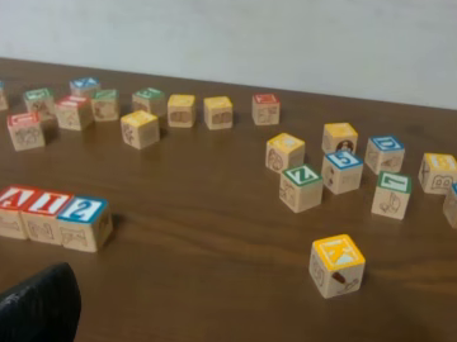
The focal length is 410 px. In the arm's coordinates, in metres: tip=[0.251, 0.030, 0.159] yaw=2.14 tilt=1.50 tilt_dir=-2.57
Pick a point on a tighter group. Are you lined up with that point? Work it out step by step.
Tighter group: pixel (386, 155)
Going straight down, the gripper lands: below the picture
Error right in the picture ≈ 0.116 m
Error up in the picture ≈ 0.309 m
Picture right, in the arm's axes = (cos(yaw), sin(yaw)) = (cos(2.14), sin(2.14)) = (-0.539, 0.842)
Picture up, in the arm's axes = (-sin(yaw), cos(yaw)) = (-0.842, -0.539)
Move = error right × picture right + error up × picture up = 0.116 × (-0.539, 0.842) + 0.309 × (-0.842, -0.539) = (-0.323, -0.069) m
Goal = tip + move = (0.251, 0.030) + (-0.323, -0.069) = (-0.072, -0.039) m
Distance to move = √((-0.323)² + (-0.069)²) = 0.330 m
Lined up (within 0.02 m)? 0.330 ≥ 0.02, so no
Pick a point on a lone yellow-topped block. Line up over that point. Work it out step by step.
Lone yellow-topped block: pixel (335, 265)
Going straight down, the gripper lands: below the picture
Error right in the picture ≈ 0.045 m
Error up in the picture ≈ 0.149 m
Picture right, in the arm's axes = (cos(yaw), sin(yaw)) = (cos(2.14), sin(2.14)) = (-0.539, 0.842)
Picture up, in the arm's axes = (-sin(yaw), cos(yaw)) = (-0.842, -0.539)
Move = error right × picture right + error up × picture up = 0.045 × (-0.539, 0.842) + 0.149 × (-0.842, -0.539) = (-0.150, -0.042) m
Goal = tip + move = (0.251, 0.030) + (-0.150, -0.042) = (0.101, -0.012) m
Distance to move = √((-0.150)² + (-0.042)²) = 0.156 m
Lined up to begin with (within 0.02 m)? 0.156 ≥ 0.02, so no
